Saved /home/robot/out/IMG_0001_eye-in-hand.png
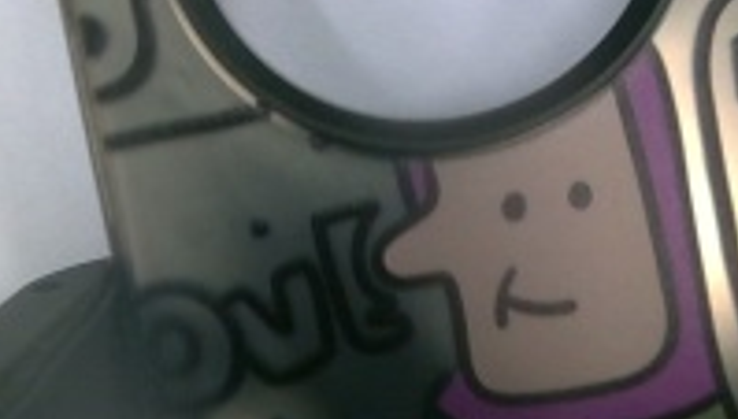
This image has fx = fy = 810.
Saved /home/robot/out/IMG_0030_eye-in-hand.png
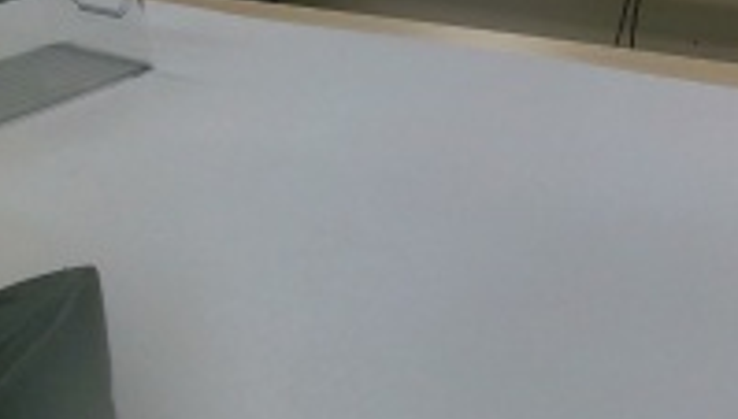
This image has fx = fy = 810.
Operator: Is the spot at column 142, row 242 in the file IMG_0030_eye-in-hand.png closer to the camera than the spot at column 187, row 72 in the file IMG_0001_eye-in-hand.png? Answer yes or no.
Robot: No.
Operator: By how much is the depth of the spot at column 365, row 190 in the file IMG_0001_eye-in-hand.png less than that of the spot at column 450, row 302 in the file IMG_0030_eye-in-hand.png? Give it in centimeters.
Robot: 18.6
